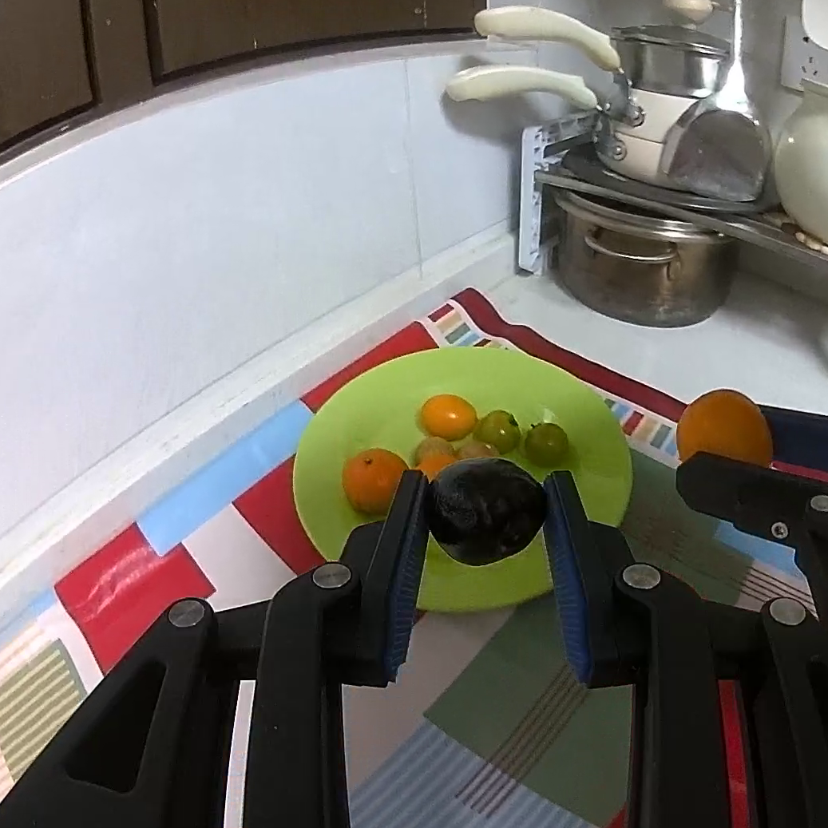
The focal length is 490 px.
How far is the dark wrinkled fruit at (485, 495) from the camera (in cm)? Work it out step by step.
Real span: about 2.5 cm
Endpoints: (485, 458), (485, 564)
Apparent span = 564 - 458 = 106 px
Distance from the camera = focal length * real span / apparent span = 490 * 2.5 / 106 = 11.6 cm
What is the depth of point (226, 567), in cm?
25.7
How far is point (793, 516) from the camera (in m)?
0.098
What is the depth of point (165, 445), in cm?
27.7
